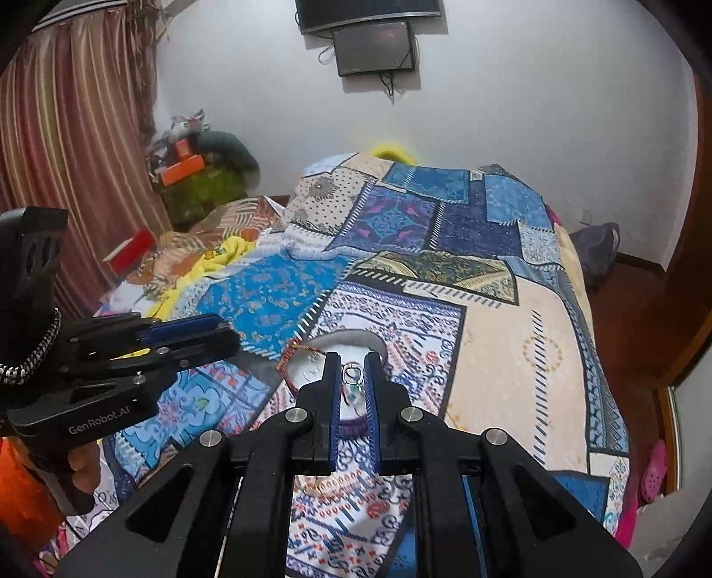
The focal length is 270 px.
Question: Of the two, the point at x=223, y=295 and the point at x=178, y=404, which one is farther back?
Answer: the point at x=223, y=295

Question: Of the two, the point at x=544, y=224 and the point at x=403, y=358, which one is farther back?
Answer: the point at x=544, y=224

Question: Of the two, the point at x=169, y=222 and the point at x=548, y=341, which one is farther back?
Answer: the point at x=169, y=222

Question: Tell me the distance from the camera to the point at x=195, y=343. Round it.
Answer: 0.13 meters

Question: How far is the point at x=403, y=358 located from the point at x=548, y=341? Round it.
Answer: 0.18 meters

